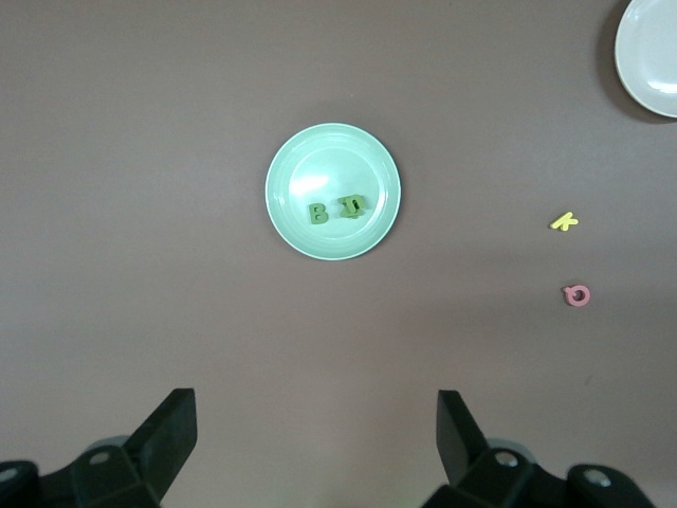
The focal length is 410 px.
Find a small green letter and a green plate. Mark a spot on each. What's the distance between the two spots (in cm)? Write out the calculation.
Small green letter: pixel (318, 216), depth ≈ 62.7 cm
Green plate: pixel (332, 182), depth ≈ 62.3 cm
Difference across the image ≈ 5.5 cm
Depth difference = 62.7 − 62.3 = 0.4 cm
Straight-line distance = √(difference across the image² + depth difference²) = √(5.5² + 0.4²) = 5.5 cm
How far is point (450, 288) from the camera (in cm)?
63.4
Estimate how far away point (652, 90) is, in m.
0.569
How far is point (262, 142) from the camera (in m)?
0.626
